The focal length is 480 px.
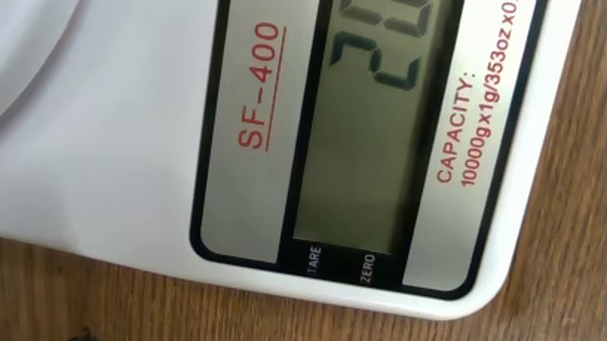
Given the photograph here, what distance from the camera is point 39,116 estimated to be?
9.3 cm

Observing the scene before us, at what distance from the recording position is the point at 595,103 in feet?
0.314

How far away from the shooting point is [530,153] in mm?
86

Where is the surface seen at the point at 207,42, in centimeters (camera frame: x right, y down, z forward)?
(-1.7, -2.2, 8.7)

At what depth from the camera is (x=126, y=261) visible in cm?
9.6

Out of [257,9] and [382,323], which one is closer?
[257,9]

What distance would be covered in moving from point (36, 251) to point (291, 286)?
74 mm

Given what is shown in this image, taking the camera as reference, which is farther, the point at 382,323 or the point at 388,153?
the point at 382,323

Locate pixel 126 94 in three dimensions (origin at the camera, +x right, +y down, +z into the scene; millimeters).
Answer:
(-32, -14, 91)

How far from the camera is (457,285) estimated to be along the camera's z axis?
91 millimetres

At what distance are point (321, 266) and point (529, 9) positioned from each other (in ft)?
0.195

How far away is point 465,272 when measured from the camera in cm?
9.0

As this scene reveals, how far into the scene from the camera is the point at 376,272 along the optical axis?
0.302ft

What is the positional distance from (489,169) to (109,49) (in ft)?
0.236

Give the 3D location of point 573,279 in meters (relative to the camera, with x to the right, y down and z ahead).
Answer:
(0.060, 0.024, 0.102)

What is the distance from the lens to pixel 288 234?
92 mm

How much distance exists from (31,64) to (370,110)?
0.190 ft

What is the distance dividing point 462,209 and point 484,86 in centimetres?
2.3

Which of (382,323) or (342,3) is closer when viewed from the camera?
(342,3)

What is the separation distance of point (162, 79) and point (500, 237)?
0.069m

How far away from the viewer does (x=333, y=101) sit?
0.289ft
